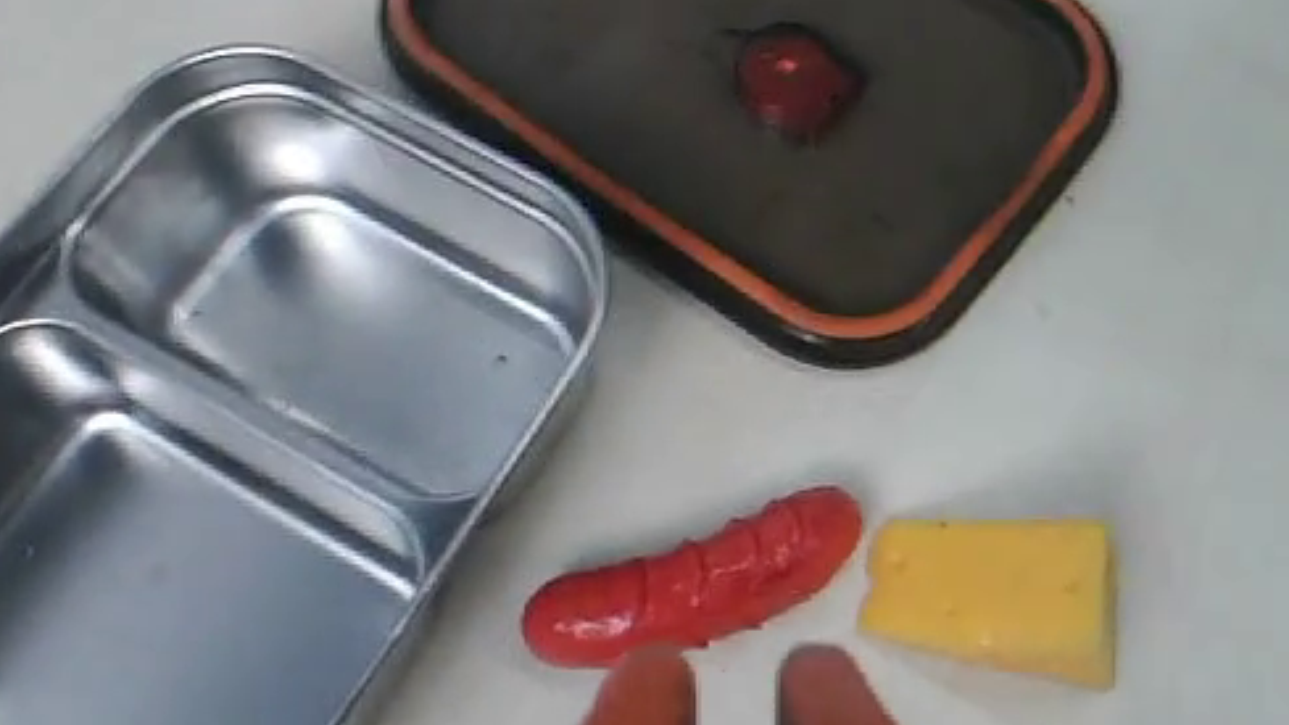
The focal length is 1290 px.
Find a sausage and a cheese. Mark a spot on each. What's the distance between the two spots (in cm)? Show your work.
Sausage: at (691, 594), depth ≈ 33.5 cm
Cheese: at (1002, 594), depth ≈ 33.0 cm
Offset across the image ≈ 7.9 cm
Depth offset = 33.5 - 33.0 = 0.5 cm
Distance = √(offset across the image² + depth offset²) = √(7.9² + 0.5²) = 7.9 cm
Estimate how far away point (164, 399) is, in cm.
35.3
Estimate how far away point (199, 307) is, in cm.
39.5
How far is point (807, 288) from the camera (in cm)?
39.5
